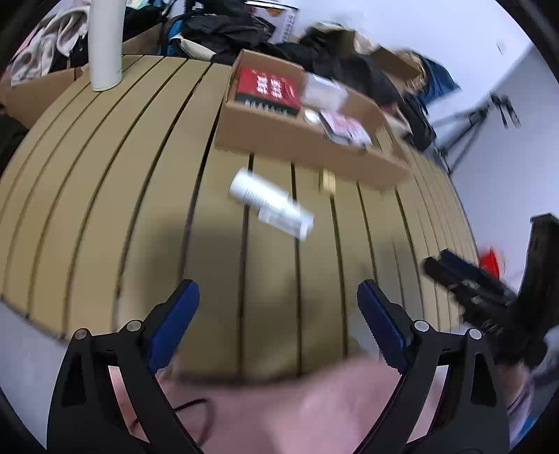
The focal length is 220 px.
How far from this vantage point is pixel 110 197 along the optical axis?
0.174 m

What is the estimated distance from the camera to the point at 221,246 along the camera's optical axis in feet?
0.660

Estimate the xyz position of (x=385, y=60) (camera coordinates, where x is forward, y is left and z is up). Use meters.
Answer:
(0.445, -0.323, 0.484)

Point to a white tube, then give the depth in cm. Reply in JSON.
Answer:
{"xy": [270, 204], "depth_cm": 21.6}

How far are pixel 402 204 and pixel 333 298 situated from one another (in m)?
0.260

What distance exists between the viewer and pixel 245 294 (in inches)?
7.46

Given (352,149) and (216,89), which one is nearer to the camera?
(352,149)

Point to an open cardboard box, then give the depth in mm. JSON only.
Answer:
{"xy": [307, 153], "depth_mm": 265}

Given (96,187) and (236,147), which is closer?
(96,187)

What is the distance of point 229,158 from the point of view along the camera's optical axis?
9.92 inches

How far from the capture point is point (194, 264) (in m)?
0.184

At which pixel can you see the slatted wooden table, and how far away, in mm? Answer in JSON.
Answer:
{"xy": [105, 210], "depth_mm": 167}

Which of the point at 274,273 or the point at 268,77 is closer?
the point at 274,273

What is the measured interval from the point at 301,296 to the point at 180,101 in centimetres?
31.8

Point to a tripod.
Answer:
(476, 124)

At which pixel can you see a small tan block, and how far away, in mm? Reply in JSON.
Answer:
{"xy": [327, 180], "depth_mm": 284}

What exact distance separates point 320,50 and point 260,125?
617 mm

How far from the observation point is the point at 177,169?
8.62 inches

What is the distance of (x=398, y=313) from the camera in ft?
0.243

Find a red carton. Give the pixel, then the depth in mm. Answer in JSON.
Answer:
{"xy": [266, 90], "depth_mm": 296}

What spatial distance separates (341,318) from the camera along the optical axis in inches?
8.41

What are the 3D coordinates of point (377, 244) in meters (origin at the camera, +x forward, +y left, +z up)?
(0.286, -0.143, -0.032)

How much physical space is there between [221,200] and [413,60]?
2.710 ft
